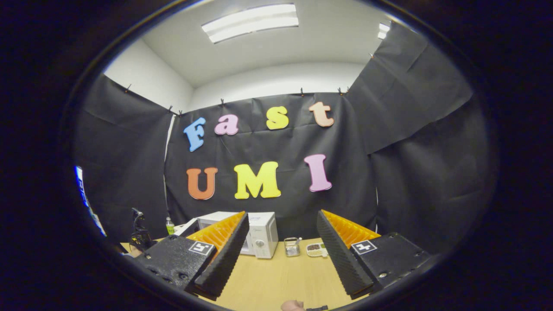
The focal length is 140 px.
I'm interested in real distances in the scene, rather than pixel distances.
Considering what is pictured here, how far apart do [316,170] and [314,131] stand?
35.8 centimetres

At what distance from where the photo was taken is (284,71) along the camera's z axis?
1.882 metres

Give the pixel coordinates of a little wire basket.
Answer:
(292,246)

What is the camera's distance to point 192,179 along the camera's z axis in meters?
1.028

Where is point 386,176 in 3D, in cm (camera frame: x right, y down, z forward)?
(75.4, 13.7, 74.7)

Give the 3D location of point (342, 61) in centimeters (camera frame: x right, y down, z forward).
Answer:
(126.2, -215.5, 182.9)

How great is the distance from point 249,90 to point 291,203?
181.9 centimetres

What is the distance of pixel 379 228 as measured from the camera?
727 millimetres

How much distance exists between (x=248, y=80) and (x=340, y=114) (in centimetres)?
166.3

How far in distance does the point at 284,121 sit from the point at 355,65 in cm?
239.7

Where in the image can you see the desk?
[276,280]

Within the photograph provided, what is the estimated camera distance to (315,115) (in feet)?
3.683

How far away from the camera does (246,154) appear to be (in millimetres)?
1080

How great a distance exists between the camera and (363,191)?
890 millimetres

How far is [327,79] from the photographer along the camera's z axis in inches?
69.15

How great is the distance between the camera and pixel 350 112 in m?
1.101

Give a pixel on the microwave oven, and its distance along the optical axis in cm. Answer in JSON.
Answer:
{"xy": [259, 233], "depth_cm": 52.7}

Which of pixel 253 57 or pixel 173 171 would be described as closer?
pixel 173 171

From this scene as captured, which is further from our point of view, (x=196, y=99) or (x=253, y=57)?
(x=196, y=99)
